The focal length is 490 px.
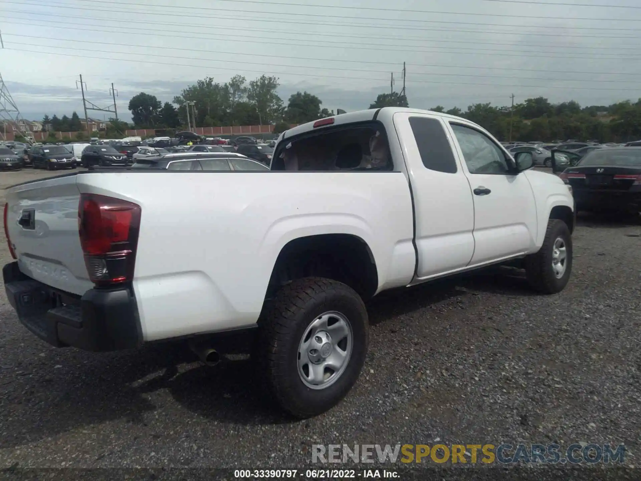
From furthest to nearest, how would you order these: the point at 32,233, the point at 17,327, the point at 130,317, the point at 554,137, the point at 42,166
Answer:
the point at 554,137
the point at 42,166
the point at 17,327
the point at 32,233
the point at 130,317

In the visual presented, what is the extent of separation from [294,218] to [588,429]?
212cm

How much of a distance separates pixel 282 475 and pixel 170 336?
93 cm

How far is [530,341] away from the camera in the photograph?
4.09 meters

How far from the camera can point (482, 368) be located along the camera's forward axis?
11.9 ft

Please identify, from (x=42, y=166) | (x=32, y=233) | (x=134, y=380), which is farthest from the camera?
(x=42, y=166)

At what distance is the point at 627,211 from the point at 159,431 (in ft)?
32.4

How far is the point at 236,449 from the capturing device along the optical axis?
2723mm

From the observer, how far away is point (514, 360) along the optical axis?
12.3 feet

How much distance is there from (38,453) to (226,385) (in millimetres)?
1183

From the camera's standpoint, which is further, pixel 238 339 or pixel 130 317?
pixel 238 339

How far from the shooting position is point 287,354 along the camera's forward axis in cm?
276

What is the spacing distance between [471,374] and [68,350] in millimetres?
3308

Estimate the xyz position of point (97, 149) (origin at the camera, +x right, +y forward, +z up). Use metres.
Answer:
(-13.31, 29.11, 5.44)

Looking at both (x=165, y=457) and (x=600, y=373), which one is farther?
(x=600, y=373)

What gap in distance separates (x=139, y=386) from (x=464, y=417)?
2.24 meters

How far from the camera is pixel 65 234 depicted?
2588 mm

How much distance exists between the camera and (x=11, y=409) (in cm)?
321

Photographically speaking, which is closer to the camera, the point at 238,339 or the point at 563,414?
the point at 563,414

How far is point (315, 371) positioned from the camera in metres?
3.00

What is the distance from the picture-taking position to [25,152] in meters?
36.6

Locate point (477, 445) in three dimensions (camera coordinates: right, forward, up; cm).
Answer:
(88, 273, -115)

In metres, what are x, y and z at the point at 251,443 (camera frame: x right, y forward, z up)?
(-0.39, 2.78, -1.15)
